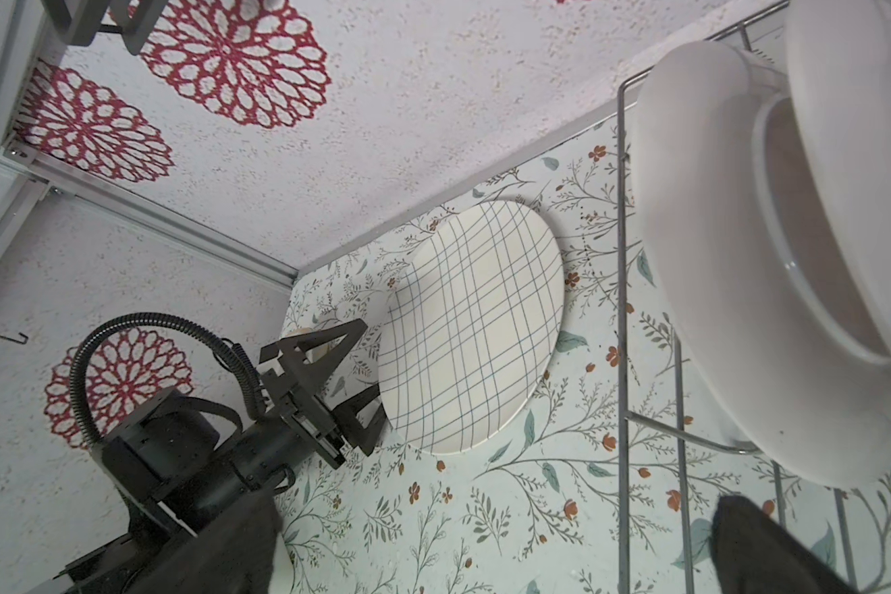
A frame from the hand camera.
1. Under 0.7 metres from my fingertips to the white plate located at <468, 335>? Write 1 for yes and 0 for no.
1
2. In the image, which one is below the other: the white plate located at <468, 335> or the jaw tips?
the jaw tips
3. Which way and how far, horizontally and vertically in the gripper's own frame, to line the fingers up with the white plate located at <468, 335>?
0.033 metres left; 0.185 metres down
